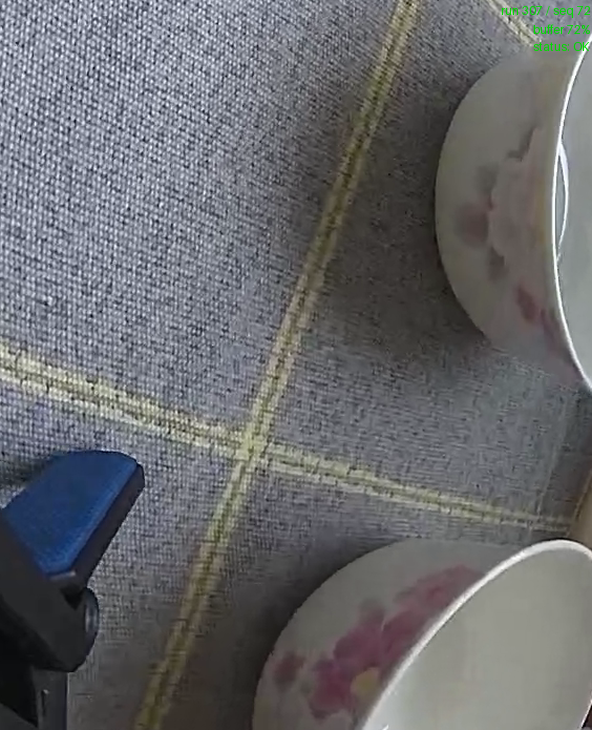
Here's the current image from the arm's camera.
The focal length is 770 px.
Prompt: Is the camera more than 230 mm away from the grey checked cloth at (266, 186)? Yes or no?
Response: No

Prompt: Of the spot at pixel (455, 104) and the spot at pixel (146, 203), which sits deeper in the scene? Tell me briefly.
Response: The spot at pixel (455, 104) is farther.

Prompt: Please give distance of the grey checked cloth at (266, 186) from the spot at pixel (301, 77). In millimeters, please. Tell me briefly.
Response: Estimated: 28 mm.

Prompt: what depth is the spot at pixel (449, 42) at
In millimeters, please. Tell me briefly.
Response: About 205 mm.

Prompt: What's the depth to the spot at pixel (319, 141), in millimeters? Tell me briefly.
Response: I'd say 182 mm.

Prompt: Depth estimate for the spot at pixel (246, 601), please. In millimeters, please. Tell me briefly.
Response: Depth: 193 mm.

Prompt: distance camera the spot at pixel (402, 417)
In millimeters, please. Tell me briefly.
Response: The depth is 218 mm.

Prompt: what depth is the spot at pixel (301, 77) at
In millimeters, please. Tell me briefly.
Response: I'd estimate 175 mm.

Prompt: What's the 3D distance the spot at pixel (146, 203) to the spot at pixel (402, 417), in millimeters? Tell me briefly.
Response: Roughly 98 mm in a straight line.

